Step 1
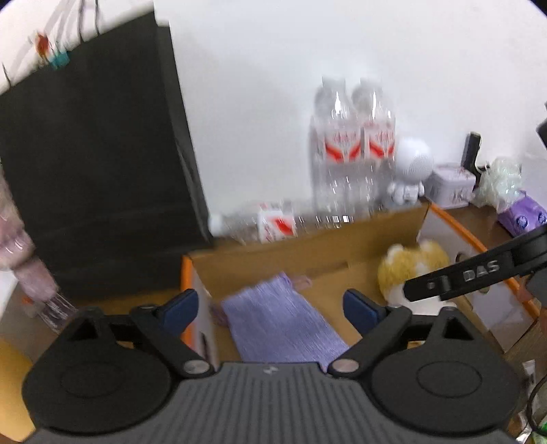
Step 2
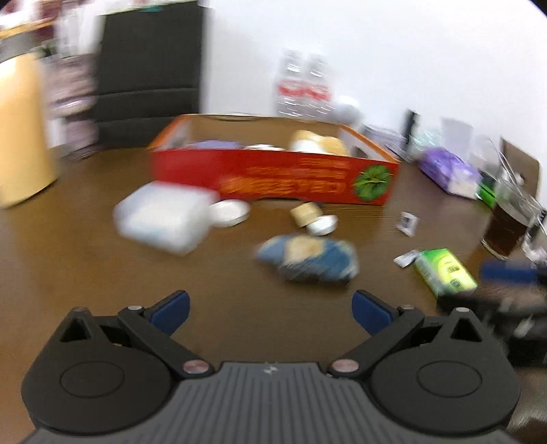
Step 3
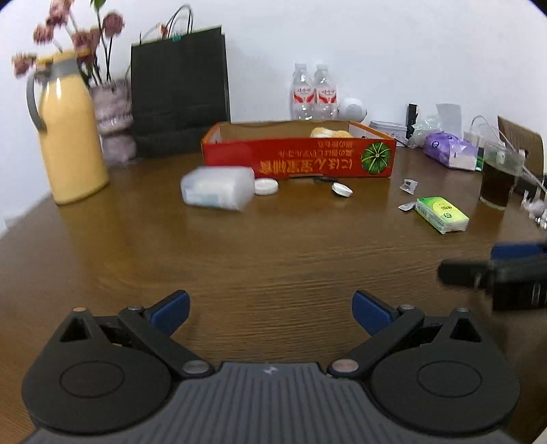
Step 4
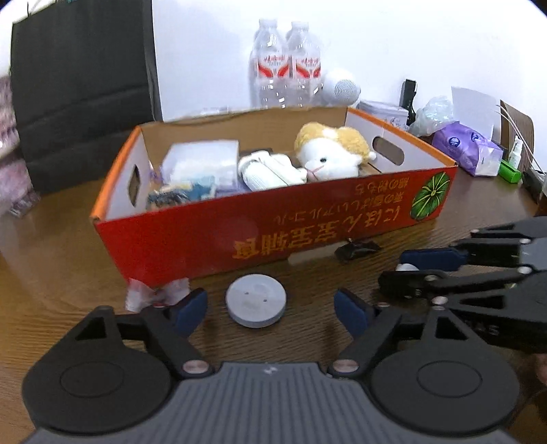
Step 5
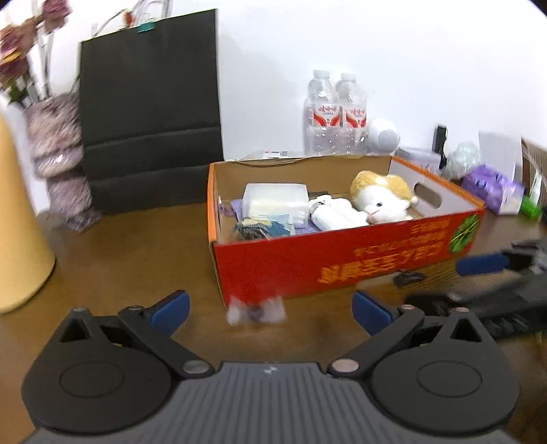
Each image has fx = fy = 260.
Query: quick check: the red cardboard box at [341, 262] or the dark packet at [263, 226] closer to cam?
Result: red cardboard box
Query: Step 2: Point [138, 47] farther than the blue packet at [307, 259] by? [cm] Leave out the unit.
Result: 13.9
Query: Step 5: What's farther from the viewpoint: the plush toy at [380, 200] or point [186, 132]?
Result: point [186, 132]
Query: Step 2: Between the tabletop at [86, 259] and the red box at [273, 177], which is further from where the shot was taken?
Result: red box
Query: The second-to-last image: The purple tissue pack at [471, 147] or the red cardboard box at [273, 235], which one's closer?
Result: red cardboard box
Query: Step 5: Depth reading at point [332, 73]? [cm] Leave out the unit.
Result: 45.7
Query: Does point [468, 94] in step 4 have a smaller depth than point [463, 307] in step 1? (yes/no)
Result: no
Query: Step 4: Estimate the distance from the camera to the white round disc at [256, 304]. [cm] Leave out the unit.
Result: 16.2
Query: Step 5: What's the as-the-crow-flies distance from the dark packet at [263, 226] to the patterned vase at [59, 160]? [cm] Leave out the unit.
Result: 39.0
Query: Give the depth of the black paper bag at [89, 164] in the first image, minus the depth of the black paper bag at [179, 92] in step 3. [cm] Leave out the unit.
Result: -32.7
